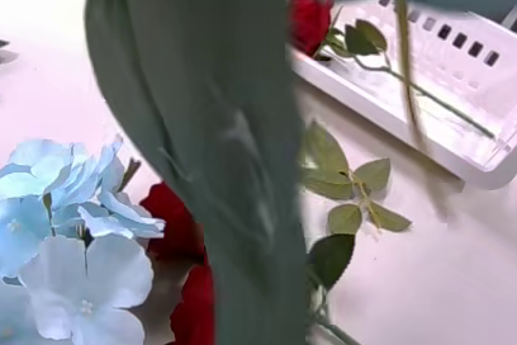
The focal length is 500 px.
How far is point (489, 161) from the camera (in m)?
0.56
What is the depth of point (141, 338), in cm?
20.4
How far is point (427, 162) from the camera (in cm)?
55.0
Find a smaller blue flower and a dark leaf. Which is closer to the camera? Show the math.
Smaller blue flower: at (118, 213), depth ≈ 22.1 cm
Dark leaf: at (328, 259), depth ≈ 30.5 cm
Compare the depths: 22.1 < 30.5
Closer to the camera: smaller blue flower
